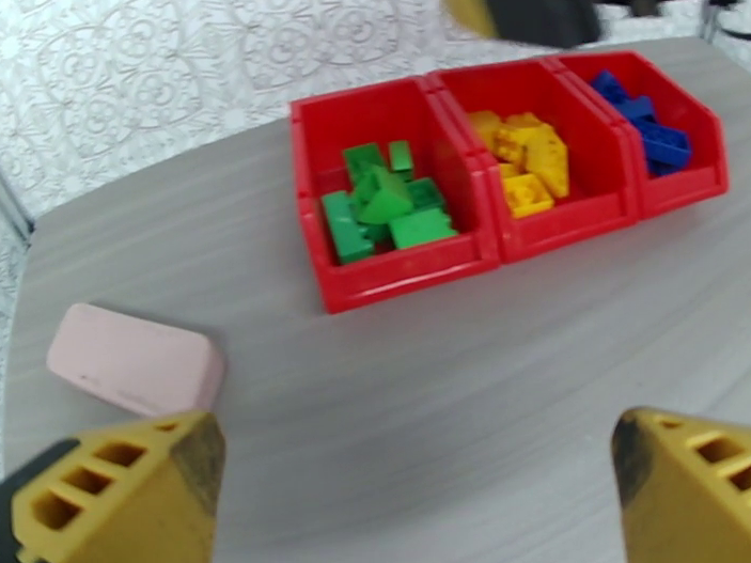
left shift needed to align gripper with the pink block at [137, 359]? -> yes
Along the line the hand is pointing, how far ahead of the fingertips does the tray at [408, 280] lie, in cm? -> 18.3
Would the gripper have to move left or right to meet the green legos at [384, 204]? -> left
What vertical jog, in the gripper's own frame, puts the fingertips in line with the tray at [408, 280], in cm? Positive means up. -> -7.7
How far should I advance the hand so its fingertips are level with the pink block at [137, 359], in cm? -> 12.8
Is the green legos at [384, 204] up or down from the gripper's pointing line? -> down
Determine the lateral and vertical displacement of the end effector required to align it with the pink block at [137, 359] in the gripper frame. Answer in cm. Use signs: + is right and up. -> (-18.8, -11.3)
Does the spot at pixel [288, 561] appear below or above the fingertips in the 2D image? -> below
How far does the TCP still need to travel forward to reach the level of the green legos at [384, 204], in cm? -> 23.8
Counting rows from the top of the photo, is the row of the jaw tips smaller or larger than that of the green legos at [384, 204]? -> larger
